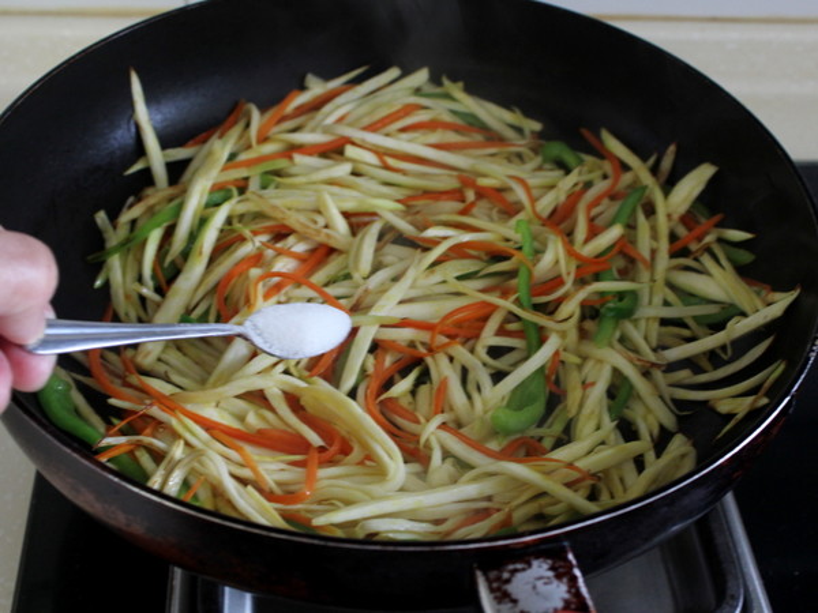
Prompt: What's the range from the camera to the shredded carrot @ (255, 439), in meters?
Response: 0.481 m

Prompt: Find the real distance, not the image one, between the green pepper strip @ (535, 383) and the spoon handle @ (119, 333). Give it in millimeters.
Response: 155 mm

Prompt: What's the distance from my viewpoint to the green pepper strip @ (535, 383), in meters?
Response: 0.495 m

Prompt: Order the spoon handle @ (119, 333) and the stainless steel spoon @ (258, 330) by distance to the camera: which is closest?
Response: The spoon handle

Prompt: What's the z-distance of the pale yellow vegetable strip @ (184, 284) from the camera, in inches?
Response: 20.5 in

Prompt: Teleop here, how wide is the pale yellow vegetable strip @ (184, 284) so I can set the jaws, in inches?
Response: 0.3 in

